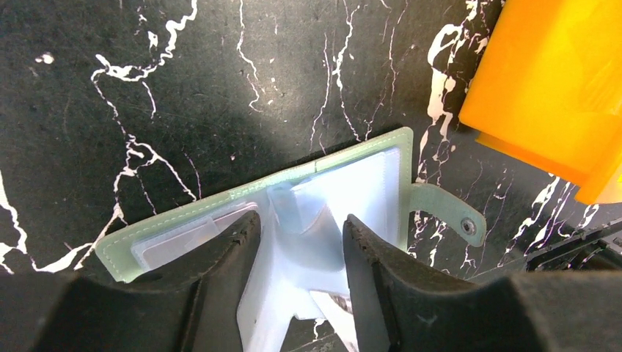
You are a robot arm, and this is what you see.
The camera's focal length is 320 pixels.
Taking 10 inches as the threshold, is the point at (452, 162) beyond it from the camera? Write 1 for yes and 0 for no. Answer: 0
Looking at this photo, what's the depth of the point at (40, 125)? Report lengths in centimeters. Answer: 10.6 centimeters
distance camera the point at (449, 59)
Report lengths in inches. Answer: 6.4 inches
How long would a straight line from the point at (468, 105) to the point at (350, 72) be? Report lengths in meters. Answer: 0.077 meters
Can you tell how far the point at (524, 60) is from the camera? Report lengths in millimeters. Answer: 147 millimeters
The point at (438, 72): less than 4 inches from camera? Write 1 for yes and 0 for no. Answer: 0
